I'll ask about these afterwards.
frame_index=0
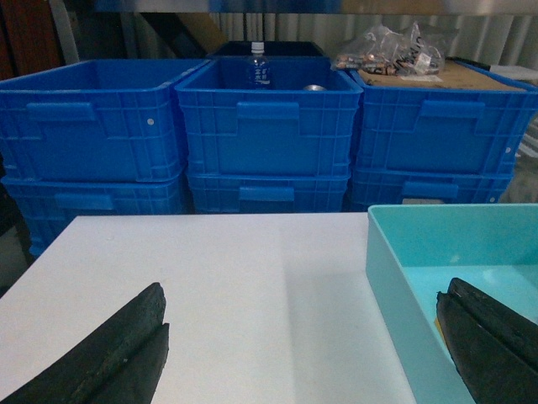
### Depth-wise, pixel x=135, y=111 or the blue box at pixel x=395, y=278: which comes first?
blue box at pixel x=395, y=278

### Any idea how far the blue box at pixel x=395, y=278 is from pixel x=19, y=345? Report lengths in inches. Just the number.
16.2

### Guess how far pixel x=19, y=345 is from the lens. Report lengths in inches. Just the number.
14.6

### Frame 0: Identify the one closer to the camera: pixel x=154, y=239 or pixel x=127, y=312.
pixel x=127, y=312

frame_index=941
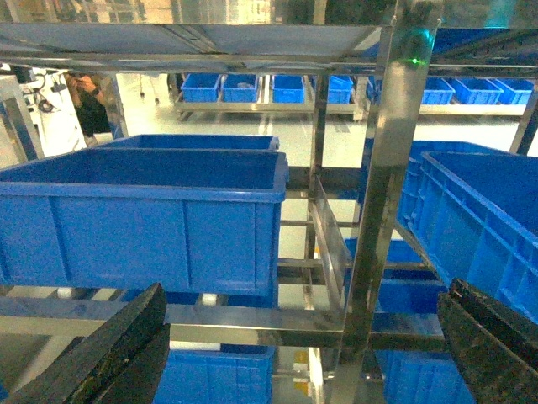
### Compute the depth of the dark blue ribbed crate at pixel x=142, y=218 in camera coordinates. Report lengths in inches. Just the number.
18.9

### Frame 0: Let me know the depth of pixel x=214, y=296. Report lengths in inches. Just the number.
17.2

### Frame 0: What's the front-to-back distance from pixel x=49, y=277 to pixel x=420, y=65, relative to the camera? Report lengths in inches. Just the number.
11.4

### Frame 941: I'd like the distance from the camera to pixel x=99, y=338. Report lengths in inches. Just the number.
3.0

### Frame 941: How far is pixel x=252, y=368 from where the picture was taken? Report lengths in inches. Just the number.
28.4

